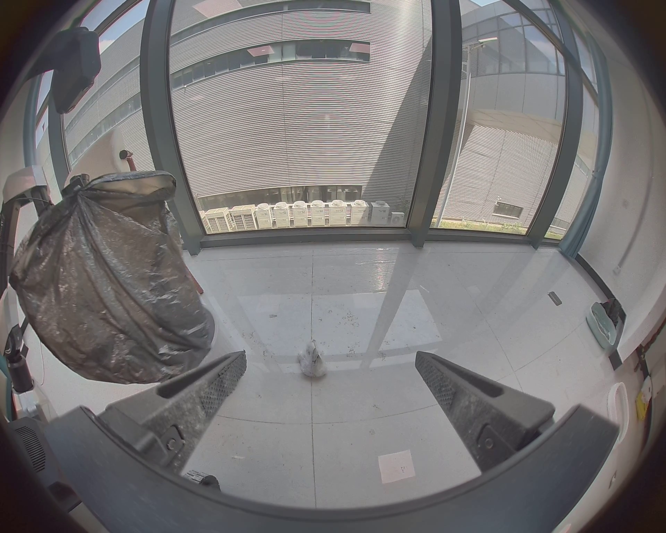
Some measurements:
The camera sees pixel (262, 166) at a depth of 88 centimeters.
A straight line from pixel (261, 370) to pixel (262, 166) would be 98 centimeters long.
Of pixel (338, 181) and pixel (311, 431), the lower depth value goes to pixel (311, 431).
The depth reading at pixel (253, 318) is 68 centimeters.
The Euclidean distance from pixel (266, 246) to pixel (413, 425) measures 110 centimeters.
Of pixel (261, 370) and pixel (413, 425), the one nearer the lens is pixel (413, 425).
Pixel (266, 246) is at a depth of 105 centimeters.
